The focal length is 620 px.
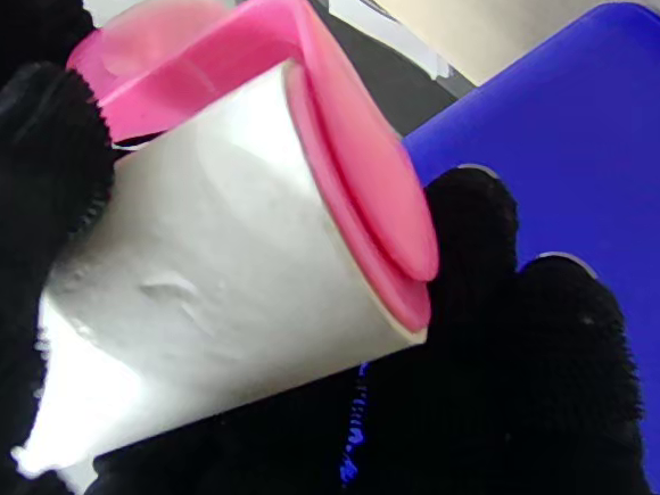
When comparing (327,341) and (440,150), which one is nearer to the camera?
(327,341)

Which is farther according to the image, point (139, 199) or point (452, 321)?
point (452, 321)

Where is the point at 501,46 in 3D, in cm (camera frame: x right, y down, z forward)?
(10.9, -13.3, 43.6)

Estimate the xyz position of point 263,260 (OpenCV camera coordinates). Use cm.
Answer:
(-1.0, 0.2, 8.8)

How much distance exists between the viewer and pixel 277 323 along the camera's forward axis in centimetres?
9.2

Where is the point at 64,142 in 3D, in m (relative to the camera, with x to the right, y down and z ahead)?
(-0.038, -0.015, 0.083)

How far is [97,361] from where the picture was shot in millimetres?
98

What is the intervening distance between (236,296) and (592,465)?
6.1 centimetres

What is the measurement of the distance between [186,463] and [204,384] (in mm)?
25

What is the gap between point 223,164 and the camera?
9.0cm

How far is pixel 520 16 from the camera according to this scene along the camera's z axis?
1.268 ft

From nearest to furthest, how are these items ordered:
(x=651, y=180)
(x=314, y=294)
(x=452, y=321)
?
1. (x=314, y=294)
2. (x=452, y=321)
3. (x=651, y=180)

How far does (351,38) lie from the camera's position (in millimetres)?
714

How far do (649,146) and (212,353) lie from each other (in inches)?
9.48

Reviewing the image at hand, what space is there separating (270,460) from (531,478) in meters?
0.04

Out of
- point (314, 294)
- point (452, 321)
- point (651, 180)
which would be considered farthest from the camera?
point (651, 180)

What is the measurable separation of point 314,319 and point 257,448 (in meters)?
0.04

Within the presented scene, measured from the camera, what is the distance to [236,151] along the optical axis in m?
0.09

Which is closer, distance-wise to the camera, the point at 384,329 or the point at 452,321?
the point at 384,329

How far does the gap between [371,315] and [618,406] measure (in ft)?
0.15

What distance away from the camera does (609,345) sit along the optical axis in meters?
0.11

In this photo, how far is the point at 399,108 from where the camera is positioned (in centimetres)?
66.2

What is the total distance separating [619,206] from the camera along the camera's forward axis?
274 mm
